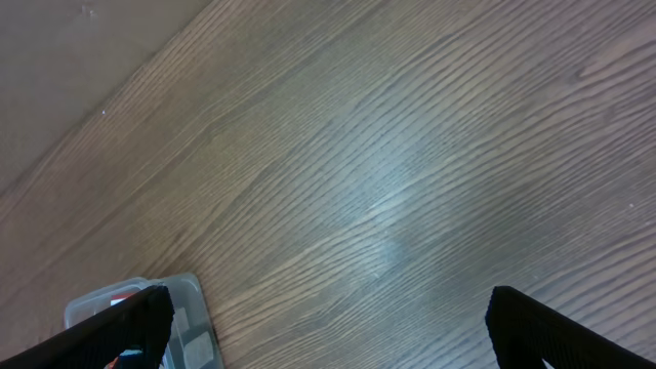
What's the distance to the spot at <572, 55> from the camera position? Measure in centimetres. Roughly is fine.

The camera is 35 cm from the spot at <572, 55>.

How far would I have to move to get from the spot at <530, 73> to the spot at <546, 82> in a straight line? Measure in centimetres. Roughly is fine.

It's about 2 cm.

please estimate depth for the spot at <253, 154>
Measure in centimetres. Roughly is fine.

I'd say 45 cm.

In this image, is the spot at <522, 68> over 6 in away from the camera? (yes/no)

Yes

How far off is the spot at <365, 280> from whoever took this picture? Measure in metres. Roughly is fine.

Maybe 0.40 m.

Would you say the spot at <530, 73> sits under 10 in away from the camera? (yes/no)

No

